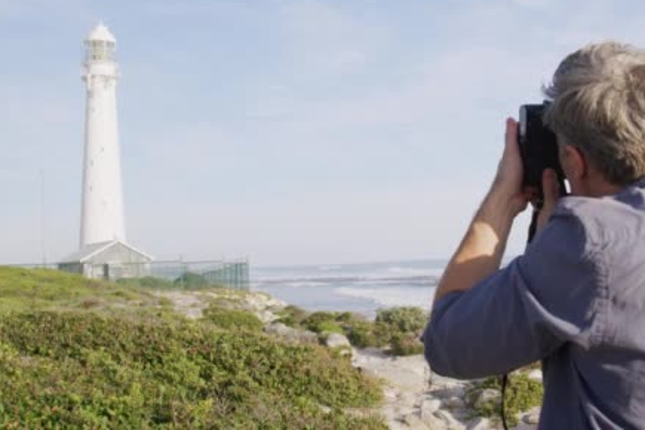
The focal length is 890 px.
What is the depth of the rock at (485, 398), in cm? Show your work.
Endpoints: (467, 400), (500, 396)
Physical size ≈ 36.7 cm
Size in pixels = √((500 - 467)² + (400 - 396)²) = 33 px
Distance from the camera = focal length · physical size / size in pixels = 890 · 36.7 / 33 = 989.8 cm
